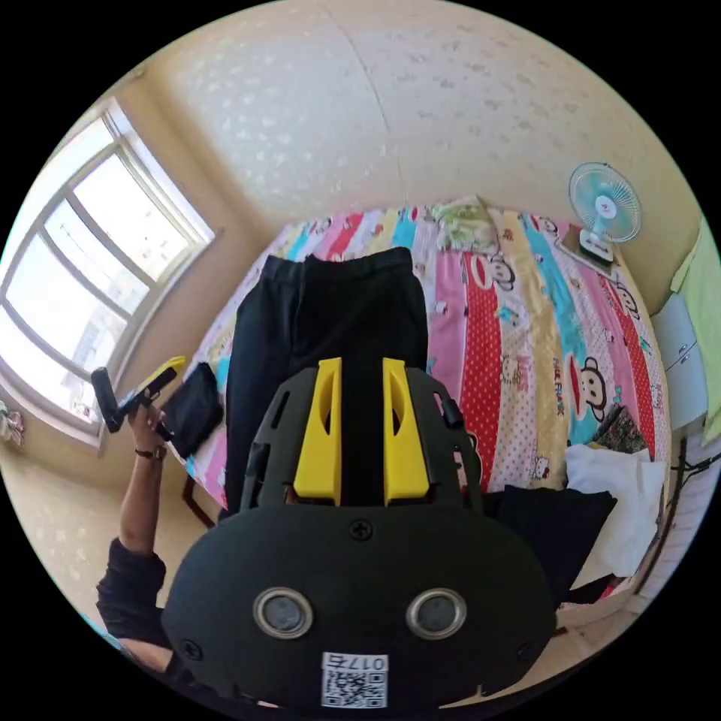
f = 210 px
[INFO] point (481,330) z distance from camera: 0.580m
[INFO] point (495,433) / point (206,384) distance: 1.065m
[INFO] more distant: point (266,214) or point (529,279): point (266,214)
